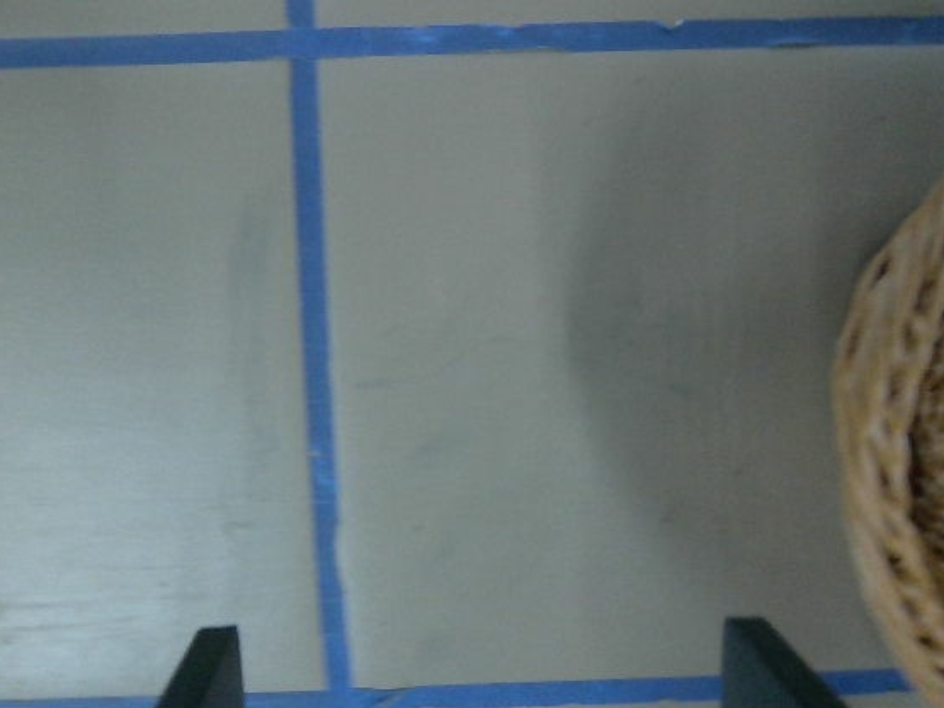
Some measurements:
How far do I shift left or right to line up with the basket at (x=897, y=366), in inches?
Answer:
4.6 in to the right
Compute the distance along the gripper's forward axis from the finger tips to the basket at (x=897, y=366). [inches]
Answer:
2.1 in
